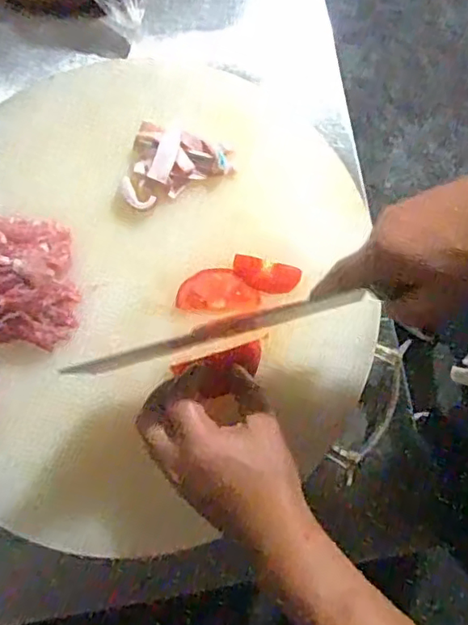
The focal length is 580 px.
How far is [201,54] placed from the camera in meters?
0.575

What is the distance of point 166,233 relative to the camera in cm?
50.4

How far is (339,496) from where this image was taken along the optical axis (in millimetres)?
490

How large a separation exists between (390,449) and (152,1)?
1.581ft

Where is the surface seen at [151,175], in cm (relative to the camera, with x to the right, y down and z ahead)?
(-6.9, -11.7, 48.5)

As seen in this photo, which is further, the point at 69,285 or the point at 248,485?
the point at 69,285

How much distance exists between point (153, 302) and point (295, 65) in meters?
0.289

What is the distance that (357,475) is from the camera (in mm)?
495

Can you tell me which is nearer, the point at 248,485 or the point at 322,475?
the point at 248,485

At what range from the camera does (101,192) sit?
0.504 meters

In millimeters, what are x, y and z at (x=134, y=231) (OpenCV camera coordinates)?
(-86, -72, 504)

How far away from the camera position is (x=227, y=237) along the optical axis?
0.509 metres

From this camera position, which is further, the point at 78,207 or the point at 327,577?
the point at 78,207

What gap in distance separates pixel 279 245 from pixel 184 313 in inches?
3.97

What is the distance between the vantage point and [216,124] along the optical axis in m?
0.505

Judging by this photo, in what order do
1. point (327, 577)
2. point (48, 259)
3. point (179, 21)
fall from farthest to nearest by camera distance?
point (179, 21) → point (48, 259) → point (327, 577)

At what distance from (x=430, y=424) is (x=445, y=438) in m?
0.016

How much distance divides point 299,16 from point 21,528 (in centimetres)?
53.3

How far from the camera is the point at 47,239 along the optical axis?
1.618ft

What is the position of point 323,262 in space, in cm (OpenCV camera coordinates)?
(7.9, -4.5, 50.7)

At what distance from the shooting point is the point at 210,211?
506 mm

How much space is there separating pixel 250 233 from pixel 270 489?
214 mm

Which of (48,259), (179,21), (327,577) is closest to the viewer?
(327,577)
